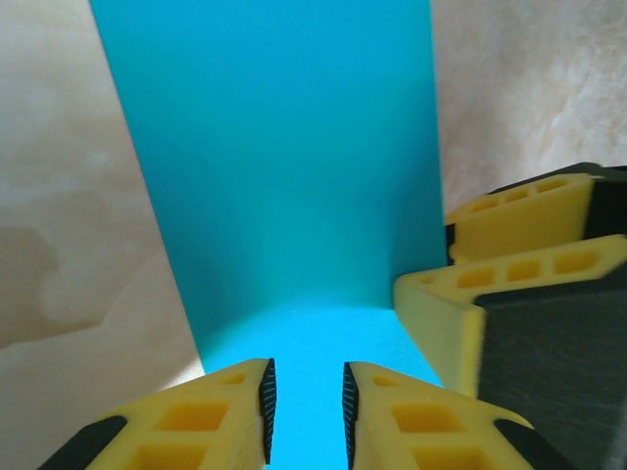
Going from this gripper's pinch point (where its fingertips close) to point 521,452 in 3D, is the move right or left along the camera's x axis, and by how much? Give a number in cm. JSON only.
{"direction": "right", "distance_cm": 3.0}

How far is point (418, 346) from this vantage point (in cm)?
12.2

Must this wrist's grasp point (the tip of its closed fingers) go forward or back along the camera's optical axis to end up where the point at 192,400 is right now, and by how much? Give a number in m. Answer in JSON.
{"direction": "back", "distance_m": 0.024}

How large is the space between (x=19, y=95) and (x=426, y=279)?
10.9 cm

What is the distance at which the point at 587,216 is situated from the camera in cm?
12.9

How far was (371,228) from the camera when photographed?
5.16 inches

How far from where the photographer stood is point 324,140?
0.381ft

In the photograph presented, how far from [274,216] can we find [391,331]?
0.210 ft

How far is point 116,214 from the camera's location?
0.273 ft

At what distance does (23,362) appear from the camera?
76mm

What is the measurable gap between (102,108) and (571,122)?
11.22 inches

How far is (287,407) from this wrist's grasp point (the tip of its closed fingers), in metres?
0.037

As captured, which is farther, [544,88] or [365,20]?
[544,88]

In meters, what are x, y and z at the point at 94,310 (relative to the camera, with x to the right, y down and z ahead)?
(-0.046, 0.016, 0.083)

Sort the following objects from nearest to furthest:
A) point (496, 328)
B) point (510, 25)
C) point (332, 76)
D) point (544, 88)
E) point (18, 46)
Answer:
1. point (18, 46)
2. point (496, 328)
3. point (332, 76)
4. point (510, 25)
5. point (544, 88)

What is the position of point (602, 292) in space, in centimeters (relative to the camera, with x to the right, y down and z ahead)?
(6.0, 1.1, 7.7)

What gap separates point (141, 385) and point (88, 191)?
0.048 m

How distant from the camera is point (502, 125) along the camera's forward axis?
192 millimetres

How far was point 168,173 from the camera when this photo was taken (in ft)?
0.293

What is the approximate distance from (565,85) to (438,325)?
21.7 cm

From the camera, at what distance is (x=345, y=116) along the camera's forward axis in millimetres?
119

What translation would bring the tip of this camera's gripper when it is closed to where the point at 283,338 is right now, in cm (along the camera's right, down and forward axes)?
(-0.8, -0.4, 2.4)

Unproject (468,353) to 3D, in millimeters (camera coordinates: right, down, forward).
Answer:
(41, 29, 97)

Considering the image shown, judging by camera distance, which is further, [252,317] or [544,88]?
[544,88]

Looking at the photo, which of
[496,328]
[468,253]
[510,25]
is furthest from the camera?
[510,25]

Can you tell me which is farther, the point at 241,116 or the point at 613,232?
the point at 613,232
